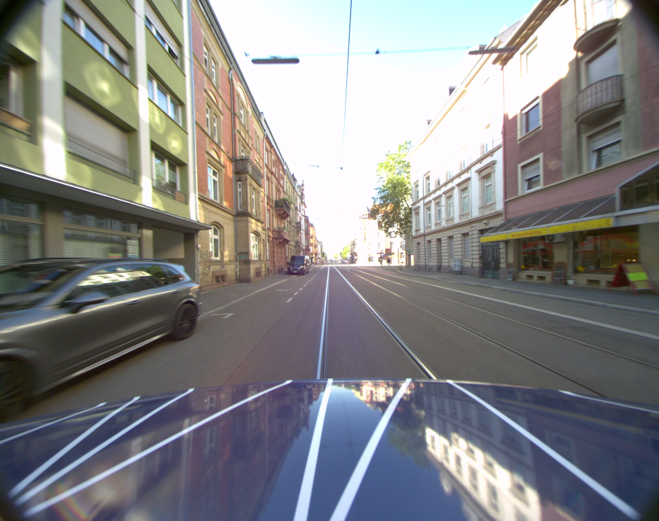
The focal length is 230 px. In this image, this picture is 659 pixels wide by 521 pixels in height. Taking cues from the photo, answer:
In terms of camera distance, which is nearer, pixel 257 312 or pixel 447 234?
pixel 257 312

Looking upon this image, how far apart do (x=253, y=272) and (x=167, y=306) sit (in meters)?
13.4

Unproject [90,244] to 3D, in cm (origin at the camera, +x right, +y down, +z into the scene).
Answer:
(-744, -57, 718)

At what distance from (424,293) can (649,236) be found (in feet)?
24.9

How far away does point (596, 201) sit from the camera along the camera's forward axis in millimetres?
9512

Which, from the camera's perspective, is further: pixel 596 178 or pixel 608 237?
pixel 608 237

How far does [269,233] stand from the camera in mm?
26631

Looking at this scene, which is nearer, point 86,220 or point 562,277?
point 86,220

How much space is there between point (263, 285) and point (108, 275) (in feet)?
42.3

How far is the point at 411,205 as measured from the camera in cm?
3005

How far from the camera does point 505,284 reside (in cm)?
1269

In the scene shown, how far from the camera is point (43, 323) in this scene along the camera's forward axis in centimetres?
258

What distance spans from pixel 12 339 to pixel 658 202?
15.4m

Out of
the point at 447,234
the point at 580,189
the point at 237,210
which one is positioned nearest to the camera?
the point at 580,189

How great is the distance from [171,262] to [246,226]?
245 inches

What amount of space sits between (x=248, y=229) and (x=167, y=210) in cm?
731

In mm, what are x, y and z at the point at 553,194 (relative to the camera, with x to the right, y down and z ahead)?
(10936, -3355, 11376)

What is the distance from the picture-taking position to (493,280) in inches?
609

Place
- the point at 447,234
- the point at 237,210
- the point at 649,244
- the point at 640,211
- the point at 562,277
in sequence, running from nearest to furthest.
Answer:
the point at 640,211
the point at 649,244
the point at 562,277
the point at 237,210
the point at 447,234

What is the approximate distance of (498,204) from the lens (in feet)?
49.1

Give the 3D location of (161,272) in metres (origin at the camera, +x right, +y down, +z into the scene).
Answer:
(-3.43, 0.19, 4.68)

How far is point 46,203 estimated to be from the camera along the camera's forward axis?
18.5 ft

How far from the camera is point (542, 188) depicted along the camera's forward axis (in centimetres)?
1196
